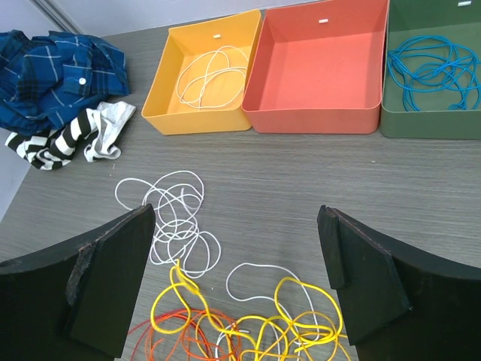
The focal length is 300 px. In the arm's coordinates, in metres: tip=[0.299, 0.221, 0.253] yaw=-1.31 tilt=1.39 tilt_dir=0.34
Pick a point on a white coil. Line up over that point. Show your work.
White coil: pixel (178, 219)
Spot straight below the gripper: (312, 285)
Offset right in the image ≈ -0.187 m
Offset up in the image ≈ 0.102 m
Image right, in the arm's axes = (cos(yaw), sin(yaw)) = (cos(-1.31), sin(-1.31)) = (0.258, -0.966)
Image up, in the arm's axes = (-sin(yaw), cos(yaw)) = (0.966, 0.258)
Move = offset right × image right + offset up × image up = -0.187 × (0.258, -0.966) + 0.102 × (0.966, 0.258) = (0.050, 0.207) m
Goal = tip + move = (0.299, 0.221) + (0.050, 0.207) = (0.349, 0.428) m
Length of the move = √(0.050² + 0.207²) = 0.213 m
Lined up before the move (within 0.02 m)? 0.213 ≥ 0.02, so no
